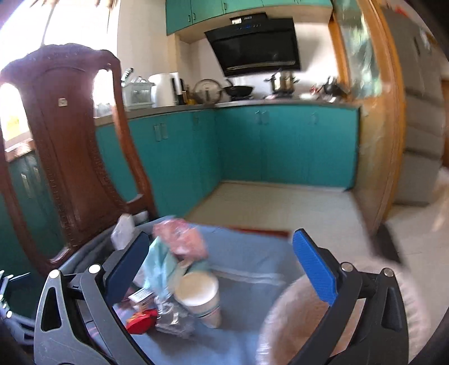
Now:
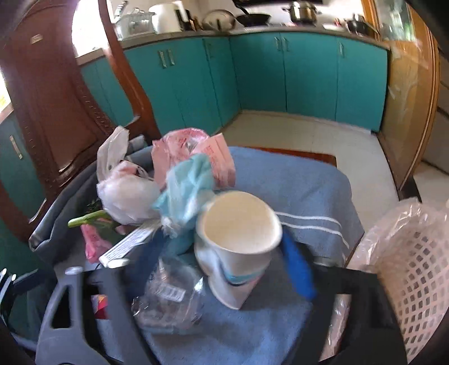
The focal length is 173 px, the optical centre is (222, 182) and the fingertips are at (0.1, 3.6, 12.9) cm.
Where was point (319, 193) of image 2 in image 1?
[270, 260]
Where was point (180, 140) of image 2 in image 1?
[171, 228]
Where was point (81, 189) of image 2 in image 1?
[98, 247]
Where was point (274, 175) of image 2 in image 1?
[240, 249]
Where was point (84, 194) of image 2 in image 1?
[100, 250]
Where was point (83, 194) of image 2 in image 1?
[100, 250]
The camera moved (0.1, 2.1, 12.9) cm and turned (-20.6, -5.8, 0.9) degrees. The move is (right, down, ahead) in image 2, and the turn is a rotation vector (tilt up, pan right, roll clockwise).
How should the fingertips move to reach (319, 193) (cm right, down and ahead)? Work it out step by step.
Match in image 1: (270, 260)
Lens distortion: too large to triangulate
Depth ≈ 19.8 cm
Right of the camera ≈ 12.6 cm
Down from the camera ≈ 1.4 cm
From the fingertips = (right, down, depth) − fingertips = (12.6, 1.4, 19.8) − (0.1, 3.6, 12.9) = (12.5, -2.2, 6.9) cm
Is that point where the fingertips would close? no
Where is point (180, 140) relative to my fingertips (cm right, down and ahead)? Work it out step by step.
Match in image 1: (171, 228)
Lens distortion: too large to triangulate
Depth ≈ 21.6 cm
Right of the camera ≈ -5.5 cm
Down from the camera ≈ -5.5 cm
From the fingertips = (right, down, depth) − fingertips = (-5.5, -5.5, 21.6) − (0.1, 3.6, 12.9) = (-5.6, -9.1, 8.7) cm
Is that point where the fingertips would close? no
